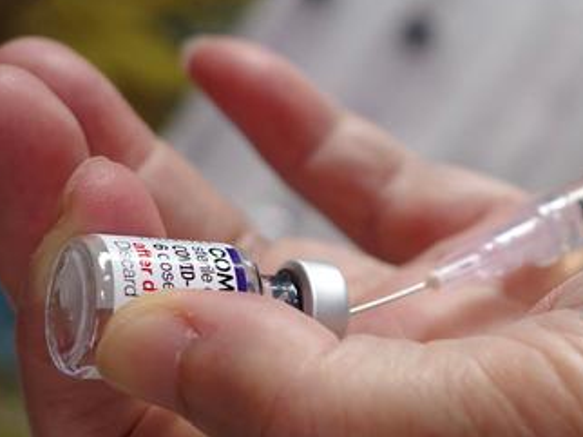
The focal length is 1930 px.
the vaccine vial @ (165, 271) len - 3 centimetres
